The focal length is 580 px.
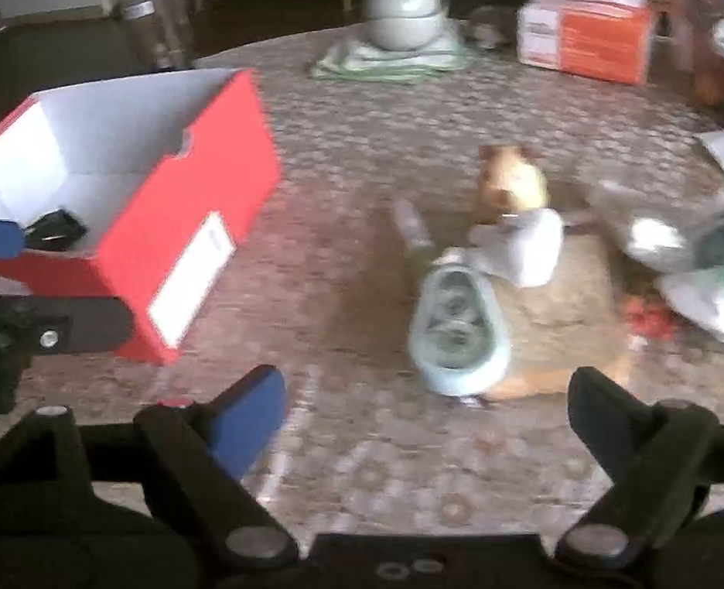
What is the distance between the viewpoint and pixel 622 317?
0.977 ft

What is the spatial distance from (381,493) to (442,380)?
0.069m

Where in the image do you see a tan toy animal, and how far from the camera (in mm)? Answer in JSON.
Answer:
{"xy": [512, 181], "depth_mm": 338}

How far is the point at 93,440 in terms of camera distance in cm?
8.8

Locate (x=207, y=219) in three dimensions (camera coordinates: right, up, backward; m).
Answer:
(-0.111, 0.052, -0.401)

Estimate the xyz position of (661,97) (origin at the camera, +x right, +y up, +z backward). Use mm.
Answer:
(290, 190, -485)

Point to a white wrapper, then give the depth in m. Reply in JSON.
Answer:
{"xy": [713, 266], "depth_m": 0.274}

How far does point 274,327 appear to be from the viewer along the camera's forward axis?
0.384 meters

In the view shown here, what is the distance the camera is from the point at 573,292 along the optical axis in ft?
1.034

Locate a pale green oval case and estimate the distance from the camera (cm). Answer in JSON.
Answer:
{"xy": [458, 328], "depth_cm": 30.6}

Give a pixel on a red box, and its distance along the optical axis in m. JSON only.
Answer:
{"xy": [187, 208], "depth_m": 0.376}

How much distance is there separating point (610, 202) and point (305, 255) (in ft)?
0.717

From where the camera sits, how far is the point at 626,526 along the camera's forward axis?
5.8 centimetres

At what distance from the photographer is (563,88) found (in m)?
0.520

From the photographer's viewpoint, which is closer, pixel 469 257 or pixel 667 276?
pixel 667 276

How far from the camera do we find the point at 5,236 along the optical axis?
0.723 feet

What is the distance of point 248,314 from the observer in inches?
15.58

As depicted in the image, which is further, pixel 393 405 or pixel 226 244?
pixel 226 244

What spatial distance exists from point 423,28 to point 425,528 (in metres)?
0.510

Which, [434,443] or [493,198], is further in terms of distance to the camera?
[493,198]

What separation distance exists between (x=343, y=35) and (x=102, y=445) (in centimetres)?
70.1
